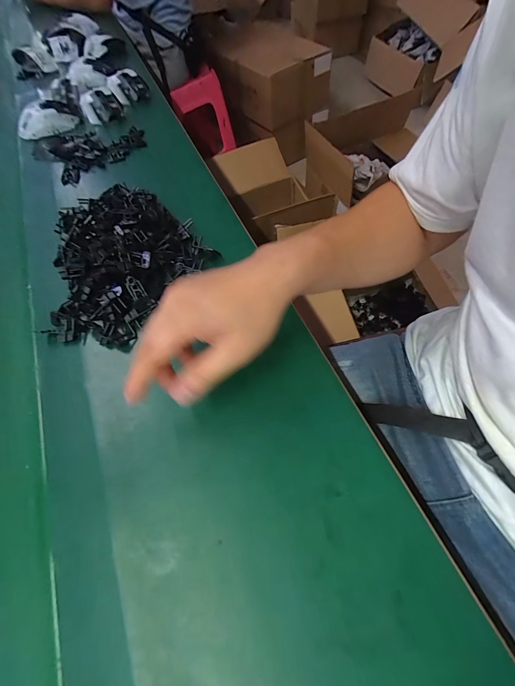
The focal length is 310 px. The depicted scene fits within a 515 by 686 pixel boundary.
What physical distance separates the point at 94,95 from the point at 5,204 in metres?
0.273

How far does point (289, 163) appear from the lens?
1600 millimetres

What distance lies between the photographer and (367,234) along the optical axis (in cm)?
32.0

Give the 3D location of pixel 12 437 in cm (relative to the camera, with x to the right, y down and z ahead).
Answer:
(-24.9, 9.6, 31.1)

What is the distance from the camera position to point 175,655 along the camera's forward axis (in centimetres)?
22.0

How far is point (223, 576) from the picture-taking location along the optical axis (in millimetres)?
245

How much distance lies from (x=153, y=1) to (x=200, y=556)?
136.2 centimetres

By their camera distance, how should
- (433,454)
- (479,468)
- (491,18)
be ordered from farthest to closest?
(433,454)
(479,468)
(491,18)

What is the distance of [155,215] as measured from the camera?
1.377ft

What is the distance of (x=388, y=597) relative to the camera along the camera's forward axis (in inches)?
9.31

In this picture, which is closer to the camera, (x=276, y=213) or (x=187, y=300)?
(x=187, y=300)

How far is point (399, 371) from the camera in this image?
412 millimetres

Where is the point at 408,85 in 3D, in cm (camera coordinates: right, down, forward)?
(90.9, -155.1, 183.9)

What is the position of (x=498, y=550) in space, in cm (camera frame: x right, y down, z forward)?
(23.4, 20.1, 29.7)

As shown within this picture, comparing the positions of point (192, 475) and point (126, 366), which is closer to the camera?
point (192, 475)

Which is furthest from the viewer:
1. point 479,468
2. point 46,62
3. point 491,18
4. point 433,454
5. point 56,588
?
point 46,62

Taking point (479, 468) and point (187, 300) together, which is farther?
point (479, 468)

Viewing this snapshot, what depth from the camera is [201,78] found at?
3.850 feet

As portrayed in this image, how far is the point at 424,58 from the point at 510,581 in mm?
2155

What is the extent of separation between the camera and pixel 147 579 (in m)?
0.245

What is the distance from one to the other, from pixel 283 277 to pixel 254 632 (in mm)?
273

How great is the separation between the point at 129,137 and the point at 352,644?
0.728 meters

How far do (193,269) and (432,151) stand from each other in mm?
280
